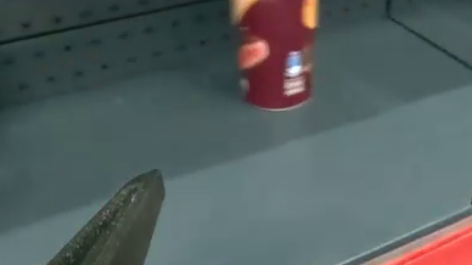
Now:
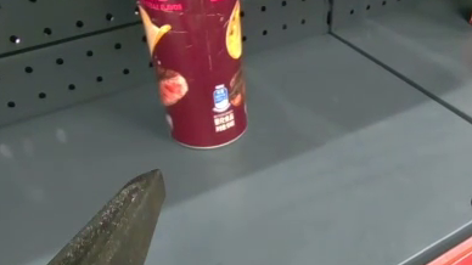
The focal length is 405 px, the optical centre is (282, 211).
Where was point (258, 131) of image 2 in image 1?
[322, 100]
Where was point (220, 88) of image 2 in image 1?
[294, 54]
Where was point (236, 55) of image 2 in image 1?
[311, 25]
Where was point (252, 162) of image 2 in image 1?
[316, 124]
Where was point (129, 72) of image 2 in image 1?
[205, 43]
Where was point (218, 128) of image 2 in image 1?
[287, 92]
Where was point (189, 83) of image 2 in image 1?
[268, 48]
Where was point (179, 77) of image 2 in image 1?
[259, 42]
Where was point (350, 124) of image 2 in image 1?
[407, 97]
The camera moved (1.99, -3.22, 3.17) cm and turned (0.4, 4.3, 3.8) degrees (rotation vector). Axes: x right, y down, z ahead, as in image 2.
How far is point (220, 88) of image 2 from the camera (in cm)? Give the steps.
In image 1: (294, 54)
Lens distortion: small
Corrected for the turn = (294, 54) rotated by (-0.4, -4.3, -3.8) degrees = (253, 58)
Parallax in x = 253 - 220 = 33 px
Pixels from centre = 253 - 282 = -29 px
Depth = (focal length * move right - pixels from centre * move ahead) / parallax = (405 * 1.99 - (-29) * 3.17) / 33 = (805.95 - (-91.93)) / 33 = 897.88 / 33 = 27.2 cm
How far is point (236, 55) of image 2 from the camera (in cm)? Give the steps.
In image 1: (311, 25)
Lens distortion: small
Corrected for the turn = (311, 25) rotated by (-0.4, -4.3, -3.8) degrees = (268, 28)
Parallax in x = 268 - 236 = 32 px
Pixels from centre = 268 - 282 = -14 px
Depth = (focal length * move right - pixels from centre * move ahead) / parallax = (405 * 1.99 - (-14) * 3.17) / 32 = (805.95 - (-44.38)) / 32 = 850.33 / 32 = 26.6 cm
